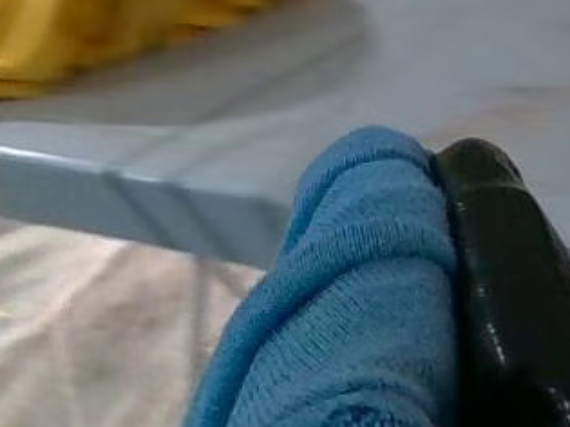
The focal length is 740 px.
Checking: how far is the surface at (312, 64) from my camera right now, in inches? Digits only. 15.0
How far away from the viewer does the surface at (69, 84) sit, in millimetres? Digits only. 392
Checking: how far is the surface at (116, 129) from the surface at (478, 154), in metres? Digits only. 0.272
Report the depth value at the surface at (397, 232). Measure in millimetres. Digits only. 69
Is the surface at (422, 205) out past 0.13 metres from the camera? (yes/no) No
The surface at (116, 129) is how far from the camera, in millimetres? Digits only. 345
